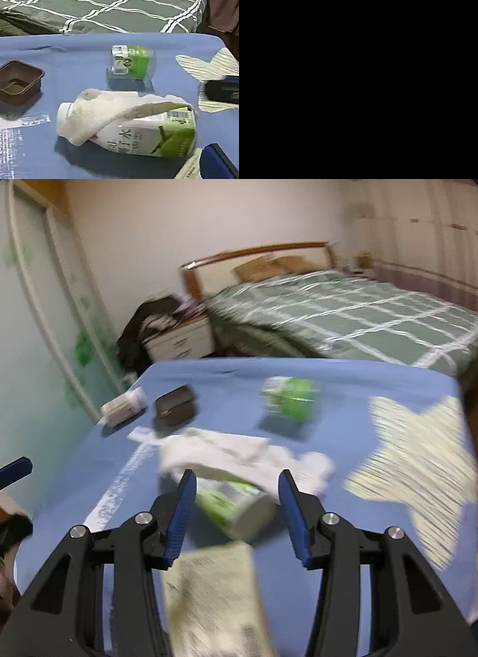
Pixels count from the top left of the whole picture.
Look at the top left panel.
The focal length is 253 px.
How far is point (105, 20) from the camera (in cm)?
105.8
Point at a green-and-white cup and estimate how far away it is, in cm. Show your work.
Location: (132, 61)
Opposite edges: (111, 61), (153, 66)
Size in the image = sqrt((153 - 111)**2 + (66 - 61)**2) = 42 px
Physical size ~ 6.7 cm
Depth = focal length * physical size / size in the image = 253 * 6.7 / 42 = 40.4 cm
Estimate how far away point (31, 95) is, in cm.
33.7
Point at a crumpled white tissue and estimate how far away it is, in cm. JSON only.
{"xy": [117, 108], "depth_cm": 26.0}
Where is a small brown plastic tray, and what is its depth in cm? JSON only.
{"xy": [14, 82], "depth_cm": 36.6}
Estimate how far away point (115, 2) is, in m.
1.323
